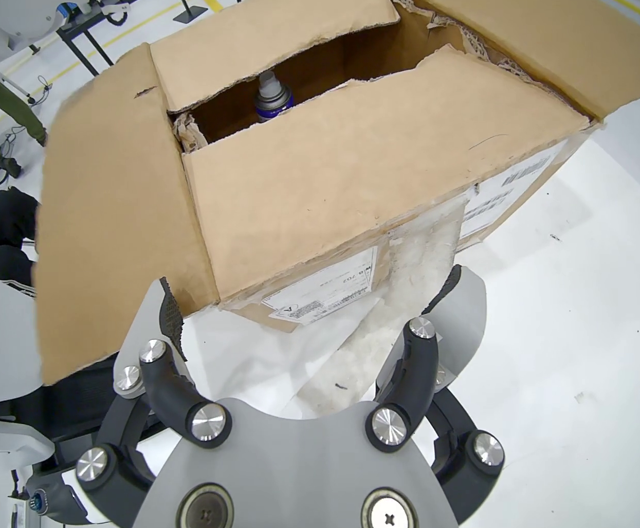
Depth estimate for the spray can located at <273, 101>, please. roughly 25.0 cm
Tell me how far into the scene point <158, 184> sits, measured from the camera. roughly 16.0 cm
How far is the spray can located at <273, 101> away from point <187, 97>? roughly 8.8 cm
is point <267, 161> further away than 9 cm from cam yes
